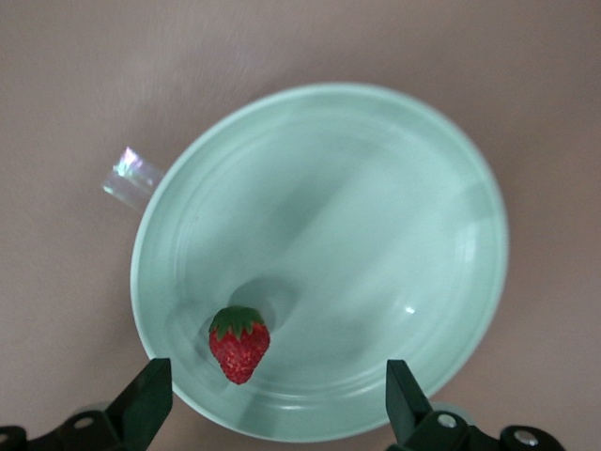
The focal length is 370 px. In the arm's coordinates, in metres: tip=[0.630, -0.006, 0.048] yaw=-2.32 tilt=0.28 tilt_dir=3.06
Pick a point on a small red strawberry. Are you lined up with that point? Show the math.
Small red strawberry: at (238, 334)
Where the gripper would land: (270, 313)
Error right in the picture ~ -0.018 m
Error up in the picture ~ 0.006 m, ignoring height (the point only appears below the landing spot because of the viewpoint)
Picture right, in the arm's axes = (cos(yaw), sin(yaw)) = (cos(-2.32), sin(-2.32)) = (-0.681, -0.732)
Picture up, in the arm's axes = (-sin(yaw), cos(yaw)) = (0.732, -0.681)
Move = error right * picture right + error up * picture up = -0.018 * (-0.681, -0.732) + 0.006 * (0.732, -0.681) = (0.017, 0.009) m
Goal = tip + move = (0.630, -0.006) + (0.017, 0.009) = (0.647, 0.003) m
Distance to move = sqrt(0.017**2 + 0.009**2) = 0.019 m
Lined up (within 0.02 m)? 0.019 < 0.02, so yes
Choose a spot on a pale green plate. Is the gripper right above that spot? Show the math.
Pale green plate: at (334, 209)
Where the gripper would land: (270, 313)
Error right in the picture ~ 0.038 m
Error up in the picture ~ 0.059 m
Picture right, in the arm's axes = (cos(yaw), sin(yaw)) = (cos(-2.32), sin(-2.32)) = (-0.681, -0.732)
Picture up, in the arm's axes = (-sin(yaw), cos(yaw)) = (0.732, -0.681)
Move = error right * picture right + error up * picture up = 0.038 * (-0.681, -0.732) + 0.059 * (0.732, -0.681) = (0.017, -0.068) m
Goal = tip + move = (0.630, -0.006) + (0.017, -0.068) = (0.647, -0.074) m
Distance to move = sqrt(0.017**2 + (-0.068)**2) = 0.070 m
Lined up (within 0.02 m)? 0.070 >= 0.02, so no
